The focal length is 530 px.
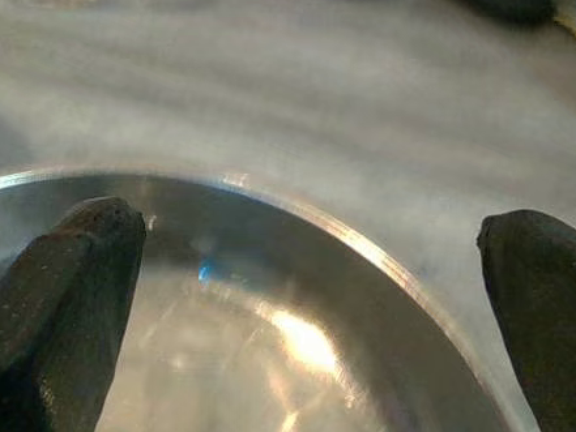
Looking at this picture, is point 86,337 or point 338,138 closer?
point 86,337

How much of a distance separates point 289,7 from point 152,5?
0.286 ft

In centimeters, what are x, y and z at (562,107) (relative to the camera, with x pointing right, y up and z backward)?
(15.6, 6.2, -30.8)

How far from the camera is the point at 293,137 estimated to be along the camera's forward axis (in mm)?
224

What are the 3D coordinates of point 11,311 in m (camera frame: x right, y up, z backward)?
(-0.033, -0.011, -0.061)

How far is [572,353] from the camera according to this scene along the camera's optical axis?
0.075 metres

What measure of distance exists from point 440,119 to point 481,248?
176 millimetres

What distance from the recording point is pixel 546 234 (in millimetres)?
85

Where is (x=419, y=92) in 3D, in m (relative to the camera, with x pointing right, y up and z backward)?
(0.069, 0.066, -0.283)

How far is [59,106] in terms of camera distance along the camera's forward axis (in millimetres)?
204

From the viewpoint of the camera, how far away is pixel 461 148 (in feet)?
0.816

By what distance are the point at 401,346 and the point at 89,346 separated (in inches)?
3.91

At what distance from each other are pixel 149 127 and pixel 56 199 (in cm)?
7.5

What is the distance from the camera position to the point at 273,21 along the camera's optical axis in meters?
0.308

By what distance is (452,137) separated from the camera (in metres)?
0.254

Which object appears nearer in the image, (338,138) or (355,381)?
(355,381)

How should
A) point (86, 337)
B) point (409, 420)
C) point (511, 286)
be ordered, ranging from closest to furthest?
point (86, 337) < point (511, 286) < point (409, 420)

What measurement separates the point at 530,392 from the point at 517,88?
0.882ft

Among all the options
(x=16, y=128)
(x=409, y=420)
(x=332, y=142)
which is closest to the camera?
(x=409, y=420)

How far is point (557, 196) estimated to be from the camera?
0.776 feet

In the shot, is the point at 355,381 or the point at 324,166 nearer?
the point at 355,381

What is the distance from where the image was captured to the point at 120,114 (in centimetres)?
20.9
